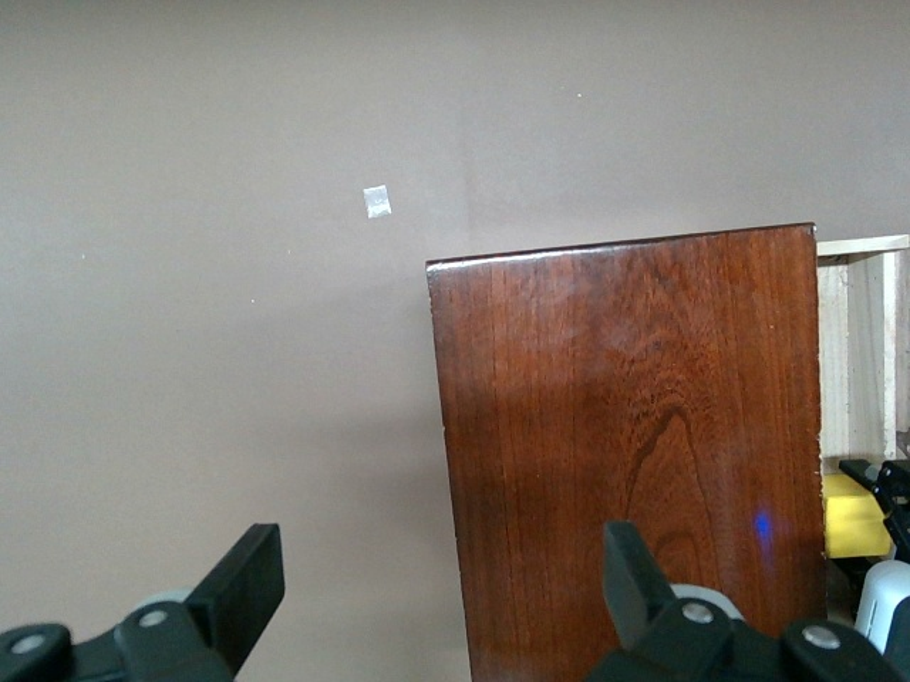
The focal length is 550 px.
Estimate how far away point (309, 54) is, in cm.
55.3
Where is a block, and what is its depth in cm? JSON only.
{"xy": [853, 515], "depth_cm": 42.6}
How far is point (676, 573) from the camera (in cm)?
38.4
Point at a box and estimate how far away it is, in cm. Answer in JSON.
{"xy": [626, 456], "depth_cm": 37.5}
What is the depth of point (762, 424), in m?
0.371
